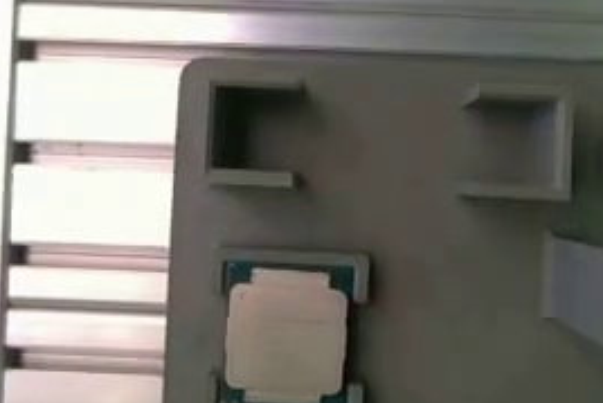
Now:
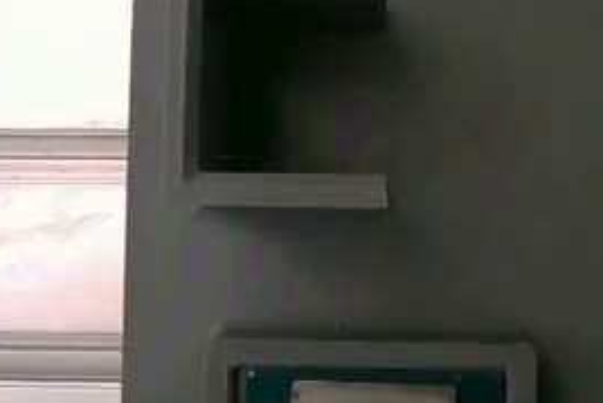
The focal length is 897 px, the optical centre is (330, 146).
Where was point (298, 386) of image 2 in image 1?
[254, 270]
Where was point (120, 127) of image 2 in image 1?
[169, 143]
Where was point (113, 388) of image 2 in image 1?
[163, 274]
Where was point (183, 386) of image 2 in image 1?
[198, 272]
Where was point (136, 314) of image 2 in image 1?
[176, 236]
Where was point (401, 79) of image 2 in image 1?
[311, 123]
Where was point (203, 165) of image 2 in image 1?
[212, 166]
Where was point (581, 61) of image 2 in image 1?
[402, 117]
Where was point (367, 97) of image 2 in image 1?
[294, 132]
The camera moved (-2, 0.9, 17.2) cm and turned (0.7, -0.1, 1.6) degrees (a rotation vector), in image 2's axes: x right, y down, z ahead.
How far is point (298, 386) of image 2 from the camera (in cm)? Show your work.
In image 1: (254, 270)
Lens distortion: small
Without the rotation = (254, 270) rotated by (-0.7, 0.1, -1.6) degrees = (259, 283)
Disparity in y = 283 − 386 = -103 px
Pixels from centre = 283 − 146 = 137 px
Depth = (focal length × move down − pixels from centre × move ahead) ÷ disparity = (897 × 0.9 − 137 × 17.2) ÷ (-103) = (807.3 − 2356.4) ÷ (-103) = -1549.1 ÷ (-103) = 15.0 cm
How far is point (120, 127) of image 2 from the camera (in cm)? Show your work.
In image 1: (169, 143)
Lens distortion: small
Without the rotation = (169, 143) rotated by (-0.7, 0.1, -1.6) degrees = (171, 158)
Disparity in x = 171 − 120 = 51 px
Pixels from centre = 171 − 330 = -159 px
Depth = (focal length × move right − pixels from centre × move ahead) ÷ disparity = (897 × (-2) − (-159) × 17.2) ÷ 51 = (-1794 − (-2734.8)) ÷ 51 = 940.8 ÷ 51 = 18.4 cm
